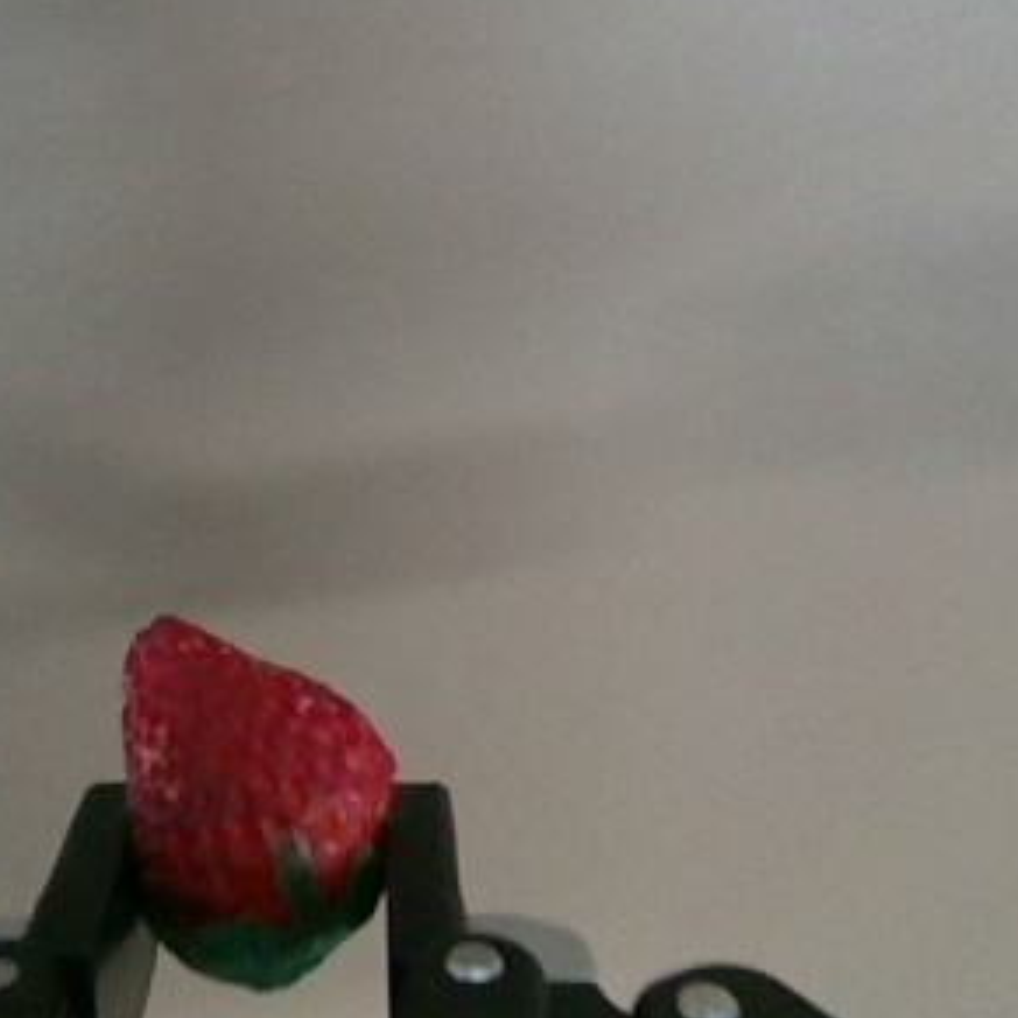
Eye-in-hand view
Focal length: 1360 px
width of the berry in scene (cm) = 2.8
